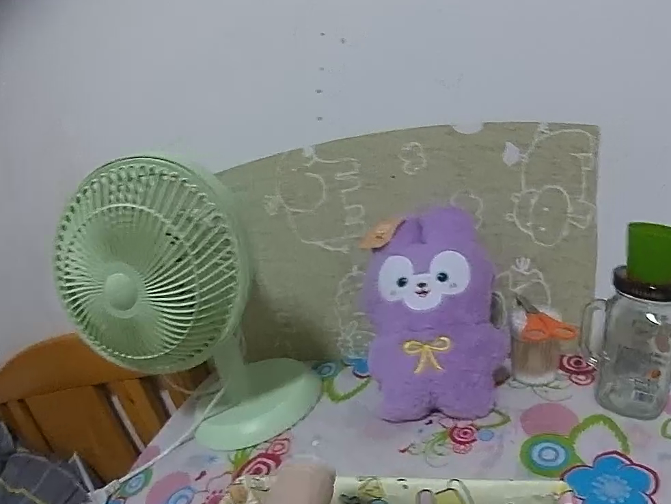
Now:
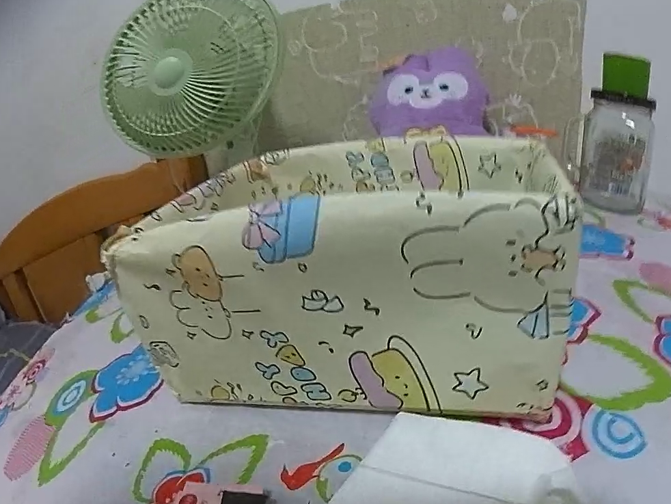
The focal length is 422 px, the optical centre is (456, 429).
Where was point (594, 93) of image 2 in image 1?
[617, 280]
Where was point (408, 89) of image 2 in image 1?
[402, 281]
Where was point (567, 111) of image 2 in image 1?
[582, 273]
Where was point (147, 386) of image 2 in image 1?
out of view
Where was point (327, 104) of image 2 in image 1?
[315, 276]
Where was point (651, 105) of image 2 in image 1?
out of view
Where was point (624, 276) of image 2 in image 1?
out of view
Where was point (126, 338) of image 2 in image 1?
out of view
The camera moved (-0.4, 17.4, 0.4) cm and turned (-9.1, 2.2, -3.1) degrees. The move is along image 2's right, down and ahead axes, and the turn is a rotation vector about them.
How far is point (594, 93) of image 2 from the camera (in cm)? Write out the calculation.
In image 1: (617, 280)
Lens distortion: too large to triangulate
Depth by eye ≈ 32.2 cm
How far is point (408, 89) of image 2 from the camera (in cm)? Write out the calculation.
In image 1: (402, 281)
Lens distortion: too large to triangulate
Depth by eye ≈ 35.8 cm
